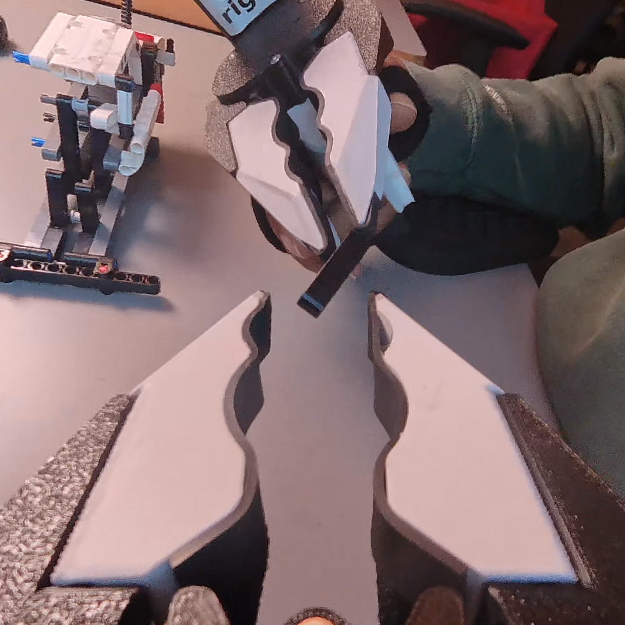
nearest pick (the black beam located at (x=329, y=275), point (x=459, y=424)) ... point (x=459, y=424)
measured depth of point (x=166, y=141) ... 38.8 cm
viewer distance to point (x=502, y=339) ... 30.1 cm
